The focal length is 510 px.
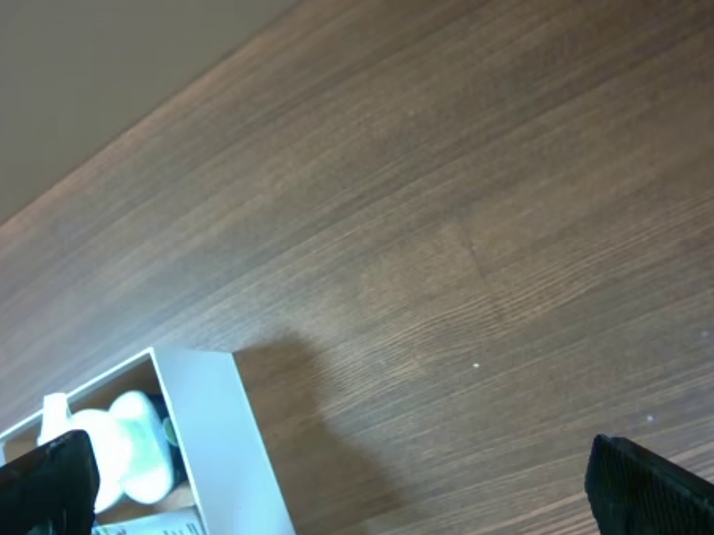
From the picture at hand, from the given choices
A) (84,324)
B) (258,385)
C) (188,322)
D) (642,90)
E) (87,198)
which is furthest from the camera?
(87,198)

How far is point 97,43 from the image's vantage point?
46.7 cm

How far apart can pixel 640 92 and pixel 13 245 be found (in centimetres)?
67.2

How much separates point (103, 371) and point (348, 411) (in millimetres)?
271

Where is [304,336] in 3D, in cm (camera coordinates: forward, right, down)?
(44.6, -4.6, 6.0)

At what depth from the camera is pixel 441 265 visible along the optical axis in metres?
0.415

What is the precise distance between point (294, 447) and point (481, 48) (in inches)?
14.80

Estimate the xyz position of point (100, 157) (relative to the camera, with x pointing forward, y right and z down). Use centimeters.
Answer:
(58.1, -29.3, -12.6)

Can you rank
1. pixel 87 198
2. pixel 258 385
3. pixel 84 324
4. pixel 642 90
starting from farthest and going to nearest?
pixel 87 198
pixel 84 324
pixel 258 385
pixel 642 90

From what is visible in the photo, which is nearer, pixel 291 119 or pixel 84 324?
pixel 291 119

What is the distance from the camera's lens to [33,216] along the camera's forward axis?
1.976 ft

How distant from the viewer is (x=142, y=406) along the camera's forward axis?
0.371 meters

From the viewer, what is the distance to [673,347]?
34.6cm

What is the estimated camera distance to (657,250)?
0.361 metres

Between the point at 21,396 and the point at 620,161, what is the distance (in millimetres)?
628

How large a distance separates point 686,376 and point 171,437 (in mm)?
360

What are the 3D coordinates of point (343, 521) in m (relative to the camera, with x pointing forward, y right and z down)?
(0.402, -0.011, 0.201)

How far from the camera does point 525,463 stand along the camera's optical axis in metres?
0.365

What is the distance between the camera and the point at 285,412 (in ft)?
1.438

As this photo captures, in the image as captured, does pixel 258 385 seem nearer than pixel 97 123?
Yes

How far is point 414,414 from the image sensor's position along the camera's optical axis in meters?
0.399

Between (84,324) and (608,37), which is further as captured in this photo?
(84,324)

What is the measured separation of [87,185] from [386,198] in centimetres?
36.0
